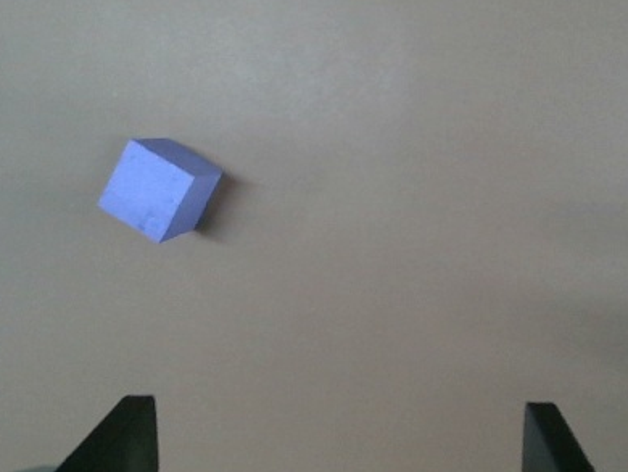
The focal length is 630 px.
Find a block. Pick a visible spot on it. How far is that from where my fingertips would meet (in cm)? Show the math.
Where the fingertips would meet: pixel (341, 434), depth: about 16.4 cm
Block: pixel (161, 184), depth: about 47.5 cm
Ahead = object depth - fingertip depth = 47.5 - 16.4 = 31.1 cm
Right of the fingertips: about -15.6 cm
Down from the fingertips: about -7.3 cm
Straight-line distance = sqrt(ahead^2 + right^2 + down^2) = sqrt(31.1^2 + (-15.6)^2 + (-7.3)^2) = 35.6 cm
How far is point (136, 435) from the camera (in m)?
0.138
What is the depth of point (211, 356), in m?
0.550
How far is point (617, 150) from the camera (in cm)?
48.2
